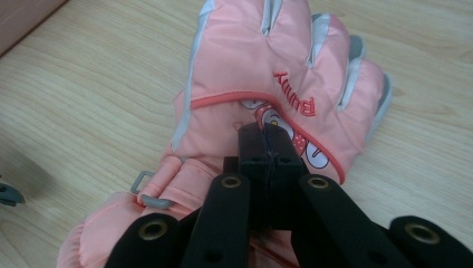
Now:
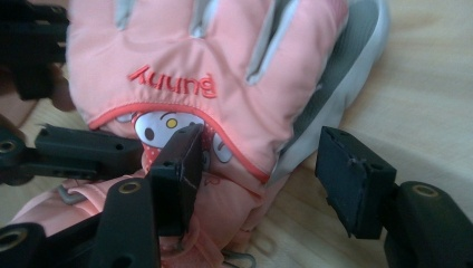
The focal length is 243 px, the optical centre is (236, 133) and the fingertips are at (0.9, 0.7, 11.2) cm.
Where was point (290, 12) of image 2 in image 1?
[357, 69]
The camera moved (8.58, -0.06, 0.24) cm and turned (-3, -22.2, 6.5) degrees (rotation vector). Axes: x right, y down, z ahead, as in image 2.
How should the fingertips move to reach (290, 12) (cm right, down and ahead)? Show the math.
In image 1: (357, 69)
Lens distortion: small
Without the rotation = (357, 69) rotated by (3, 22.2, -6.5) degrees = (503, 5)
Disparity in x = 503 - 290 = 213 px
Pixels from centre = 503 - 236 = 267 px
Depth = (focal length * move right - pixels from centre * move ahead) / disparity = (243 * 8.58 - 267 * 0.24) / 213 = (2084.94 - 64.08) / 213 = 2020.86 / 213 = 9.5 cm
Right of the camera = (x - centre x) * depth / focal length = (290 - 236) * 9.5 / 243 = 2.1 cm
Down from the camera = (y - centre y) * depth / focal length = (12 - 133) * 9.5 / 243 = -4.7 cm
From the fingertips = (right, down, depth) - fingertips = (2.1, -4.7, 9.5) - (0.9, 0.7, 11.2) = (1.2, -5.4, -1.7) cm
Would closing now pinch that exact spot? no
